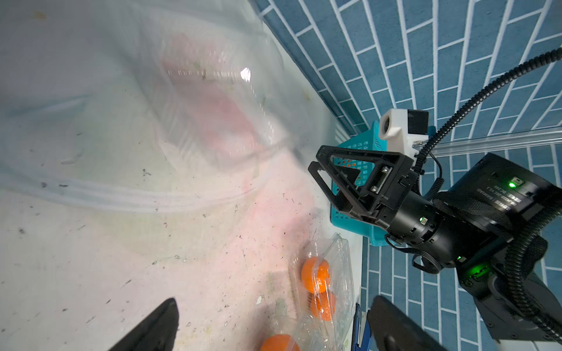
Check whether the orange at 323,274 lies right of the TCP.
yes
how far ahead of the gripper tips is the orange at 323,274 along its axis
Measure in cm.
around 18.8 centimeters
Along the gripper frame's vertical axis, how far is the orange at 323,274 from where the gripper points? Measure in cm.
down by 20.3 centimeters
